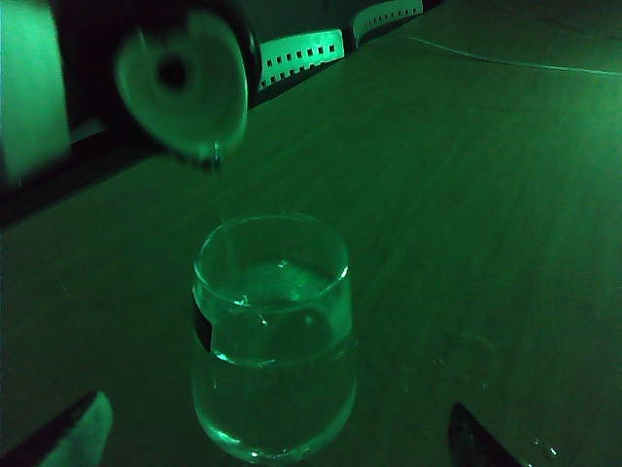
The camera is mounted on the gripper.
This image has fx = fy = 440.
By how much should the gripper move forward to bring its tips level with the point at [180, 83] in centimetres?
9.4 cm
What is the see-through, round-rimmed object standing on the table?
It is a clear drinking glass.
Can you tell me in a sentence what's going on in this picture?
In a dim, green-tinted scene, liquid is being poured from a dark container with a pale round end into a clear glass on a table.
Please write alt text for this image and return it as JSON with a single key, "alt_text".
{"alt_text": "Green-tinted view of a clear glass on a table as liquid is poured into it from a tilted container above."}
